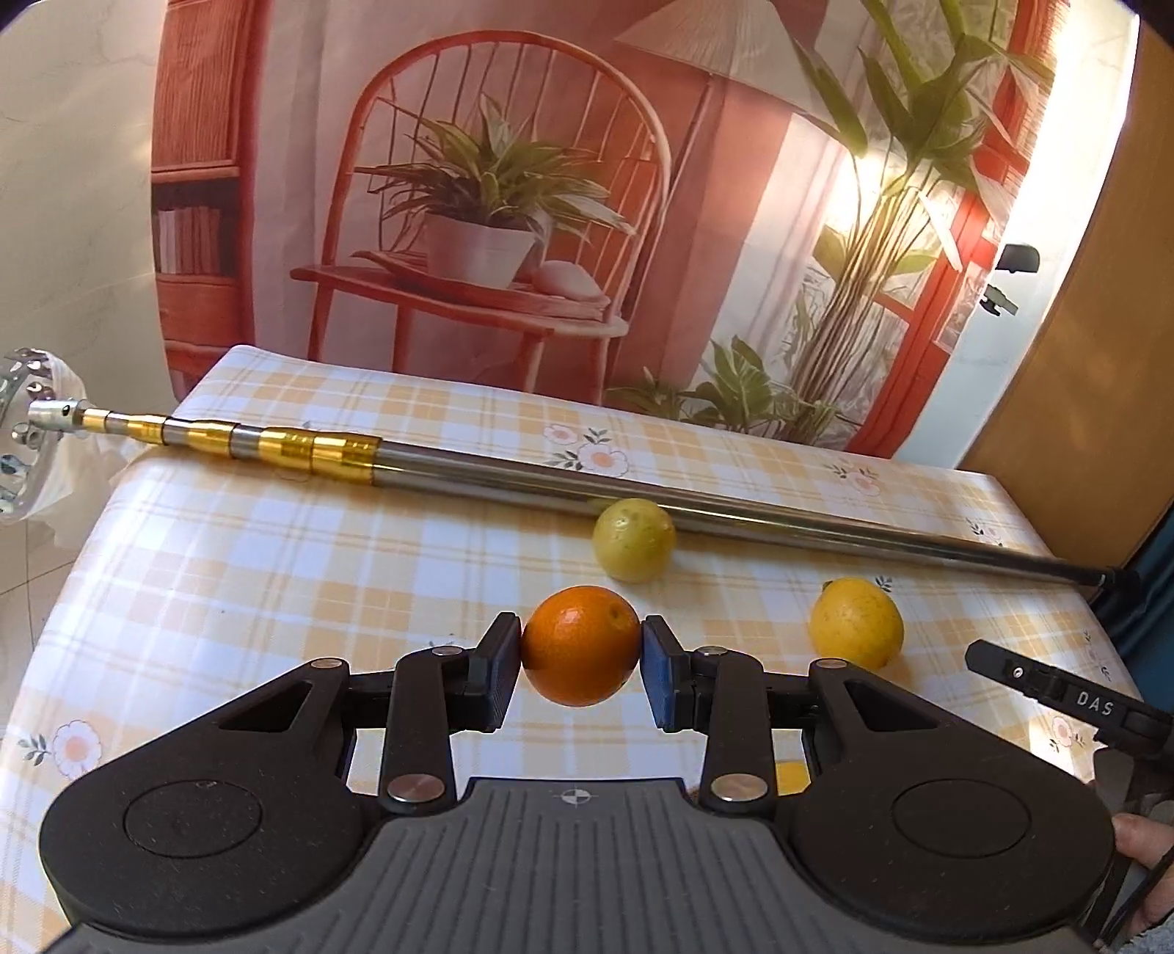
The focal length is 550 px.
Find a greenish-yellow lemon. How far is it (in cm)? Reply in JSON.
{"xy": [633, 540], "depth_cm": 28.4}
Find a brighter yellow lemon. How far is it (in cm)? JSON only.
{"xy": [855, 624], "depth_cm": 26.0}
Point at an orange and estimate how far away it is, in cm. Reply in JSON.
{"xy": [582, 644], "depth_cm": 12.5}
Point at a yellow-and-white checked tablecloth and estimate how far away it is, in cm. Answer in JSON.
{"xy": [257, 573], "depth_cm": 24.2}
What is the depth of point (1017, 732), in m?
0.26
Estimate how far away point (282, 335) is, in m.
0.66
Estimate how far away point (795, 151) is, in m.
0.51
